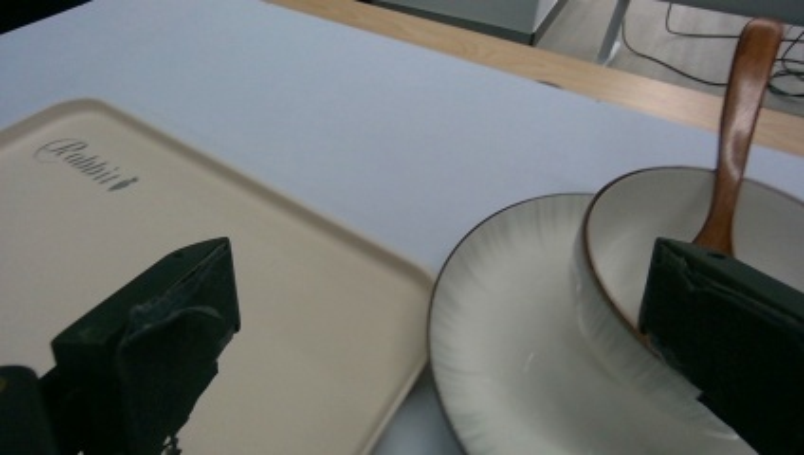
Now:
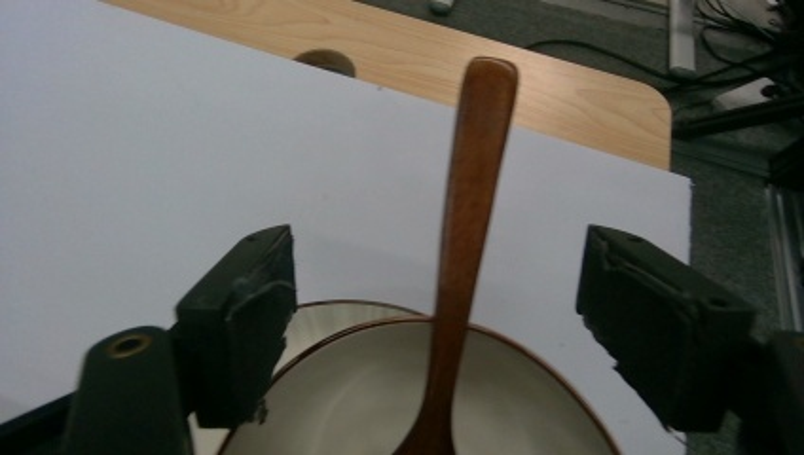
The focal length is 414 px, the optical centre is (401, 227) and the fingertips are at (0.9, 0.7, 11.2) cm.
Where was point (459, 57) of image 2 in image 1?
[639, 90]
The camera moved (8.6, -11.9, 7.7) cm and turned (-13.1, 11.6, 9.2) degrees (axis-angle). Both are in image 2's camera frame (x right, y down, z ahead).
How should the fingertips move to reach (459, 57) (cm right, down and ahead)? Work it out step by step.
In image 1: (639, 90)
Lens distortion: small
Corrected for the turn = (639, 90) rotated by (13.1, -11.6, -9.2) degrees = (526, -40)
Disparity in y = -40 - 57 = -97 px
Pixels from centre = -40 - 227 = -267 px
Depth = (focal length · move down - pixels from centre · move ahead) / disparity = (414 · (-11.9) - (-267) · 7.7) / (-97) = (-4926.6 - (-2055.9)) / (-97) = -2870.7 / (-97) = 29.6 cm
Right of the camera = (x - centre x) · depth / focal length = (459 - 401) · 29.6 / 414 = 4.1 cm
Down from the camera = (y - centre y) · depth / focal length = (57 - 227) · 29.6 / 414 = -12.2 cm
Offset = (right, down, depth) - fingertips = (4.1, -12.2, 29.6) - (0.9, 0.7, 11.2) = (3.2, -12.9, 18.4) cm
Between the fingers? no
